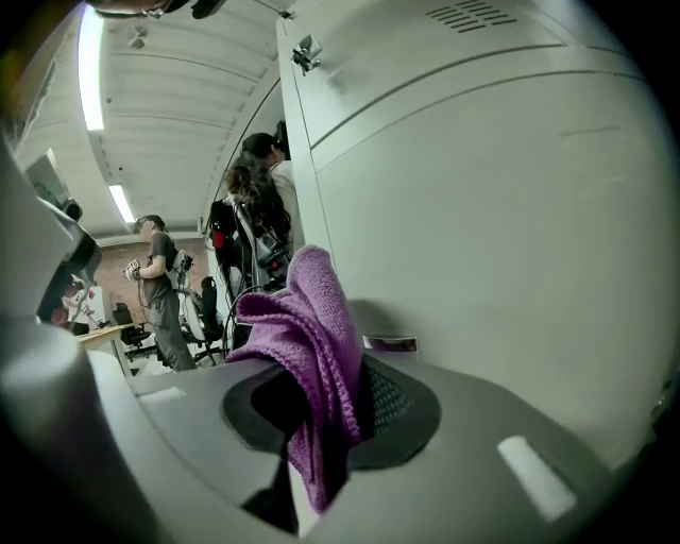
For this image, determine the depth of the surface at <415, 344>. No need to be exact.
10 centimetres from the camera.
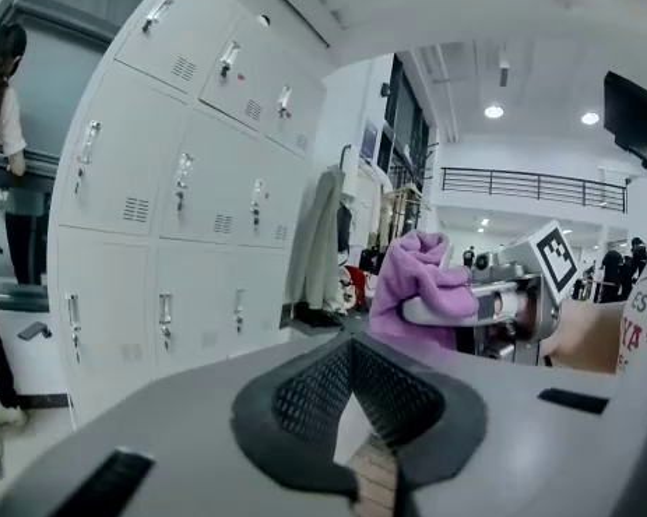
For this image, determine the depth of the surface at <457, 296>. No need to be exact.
14 centimetres from the camera.
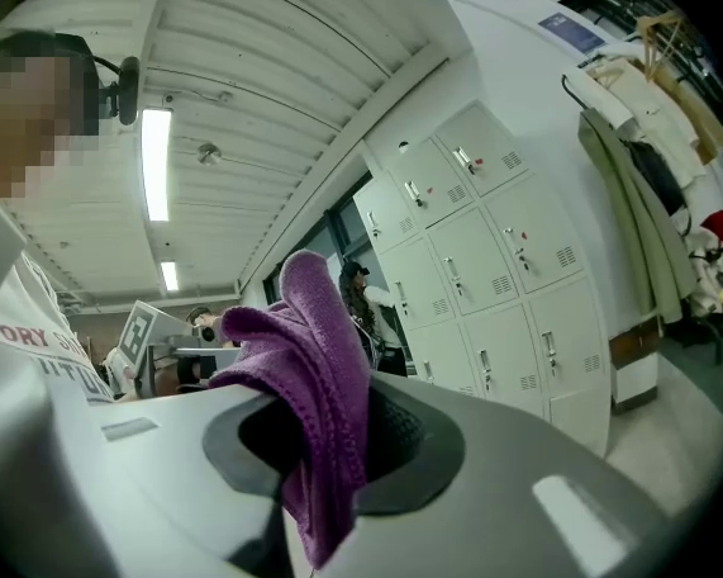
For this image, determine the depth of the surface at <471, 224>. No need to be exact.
78 centimetres from the camera.
